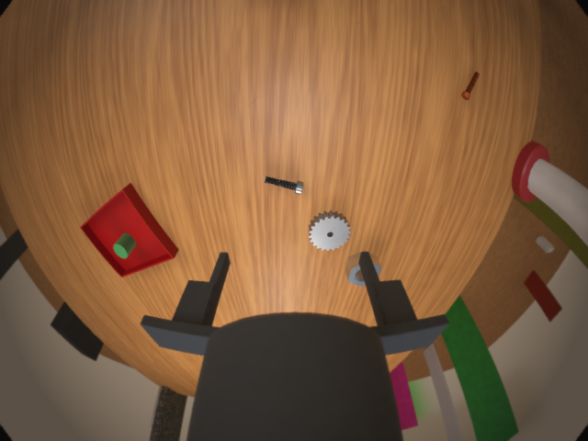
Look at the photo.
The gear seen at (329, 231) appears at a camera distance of 0.227 metres.
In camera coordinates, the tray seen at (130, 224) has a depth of 0.232 metres.
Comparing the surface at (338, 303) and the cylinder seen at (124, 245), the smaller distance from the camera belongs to the cylinder seen at (124, 245).
